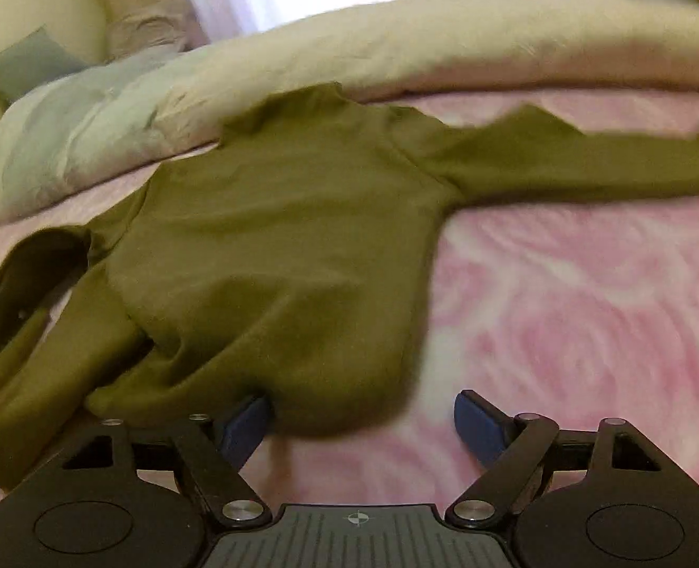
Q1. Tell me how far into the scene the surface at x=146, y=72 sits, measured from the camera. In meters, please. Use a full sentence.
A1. The surface at x=146, y=72 has a depth from the camera of 0.628 m.

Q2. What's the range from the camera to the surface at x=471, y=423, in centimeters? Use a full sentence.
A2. Measured from the camera, the surface at x=471, y=423 is 11.4 cm away.

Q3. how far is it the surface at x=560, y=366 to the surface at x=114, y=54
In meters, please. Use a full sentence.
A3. The 3D distance between the surface at x=560, y=366 and the surface at x=114, y=54 comes to 1.777 m.

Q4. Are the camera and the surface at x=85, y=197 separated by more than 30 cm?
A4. yes

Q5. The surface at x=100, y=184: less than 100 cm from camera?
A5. yes

